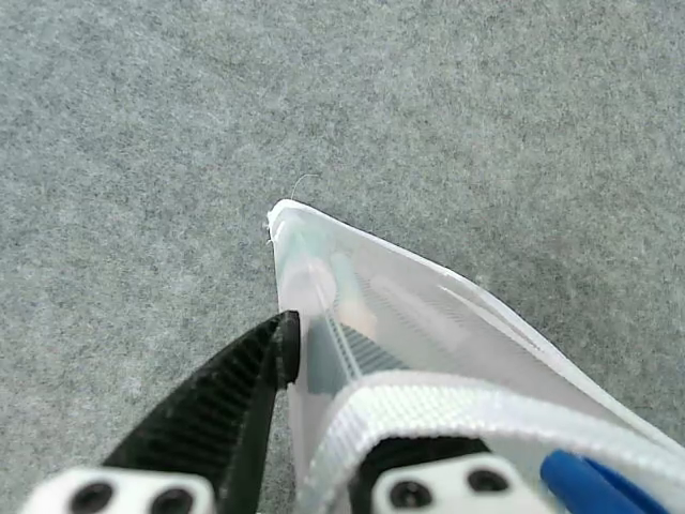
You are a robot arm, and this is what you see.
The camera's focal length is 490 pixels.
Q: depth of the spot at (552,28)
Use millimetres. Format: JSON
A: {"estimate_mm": 310}
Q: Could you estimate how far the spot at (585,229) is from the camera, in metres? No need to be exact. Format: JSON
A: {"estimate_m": 0.31}
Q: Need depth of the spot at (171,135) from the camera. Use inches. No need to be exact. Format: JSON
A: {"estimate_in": 11}
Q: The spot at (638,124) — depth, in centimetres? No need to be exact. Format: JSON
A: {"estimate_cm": 32}
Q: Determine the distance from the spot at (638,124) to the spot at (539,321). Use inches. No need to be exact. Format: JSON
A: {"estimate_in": 6}
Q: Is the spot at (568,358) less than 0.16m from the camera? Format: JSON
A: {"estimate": false}
